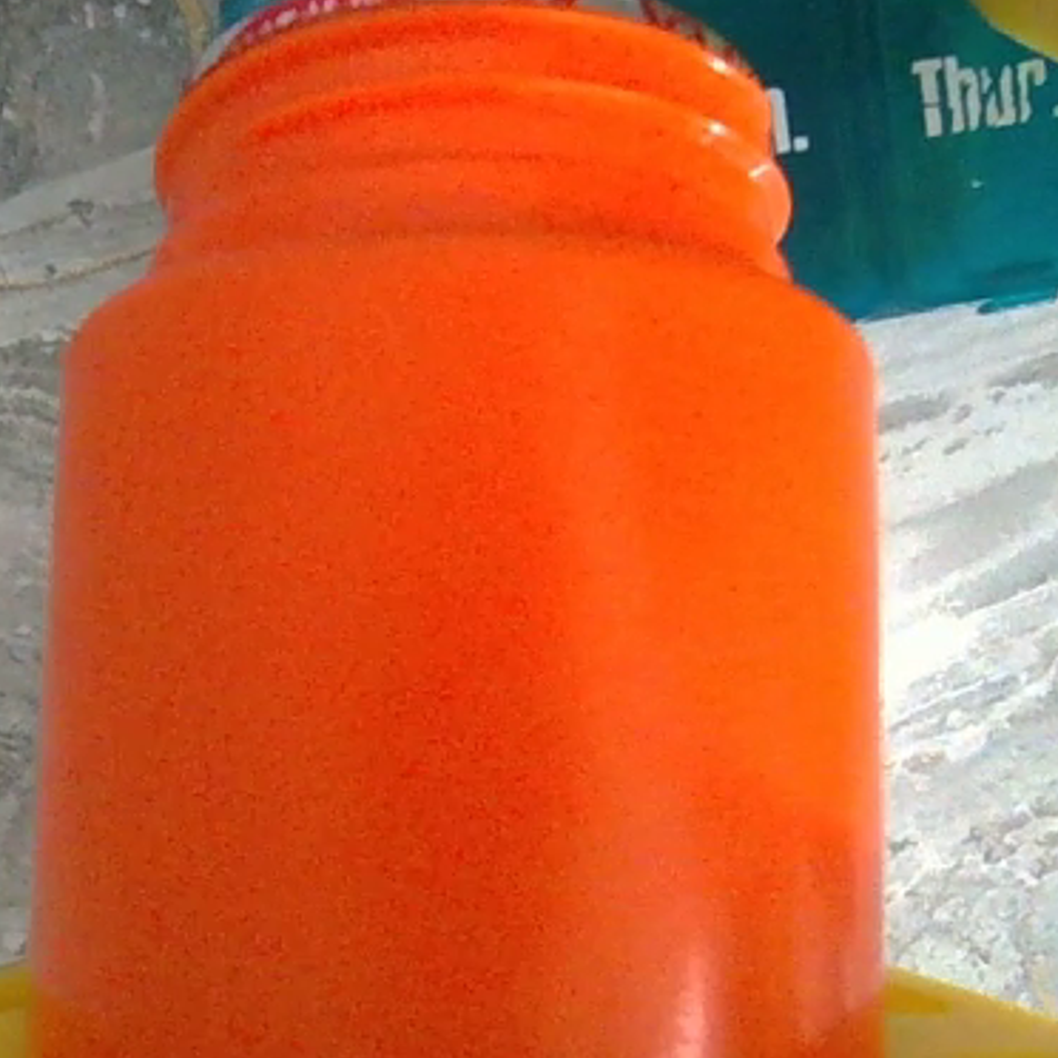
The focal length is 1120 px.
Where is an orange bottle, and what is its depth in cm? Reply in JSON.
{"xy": [465, 649], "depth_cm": 5.5}
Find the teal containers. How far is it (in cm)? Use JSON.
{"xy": [948, 109], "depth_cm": 10.5}
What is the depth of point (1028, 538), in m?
0.138
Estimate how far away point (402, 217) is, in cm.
6.0
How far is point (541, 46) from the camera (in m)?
0.061
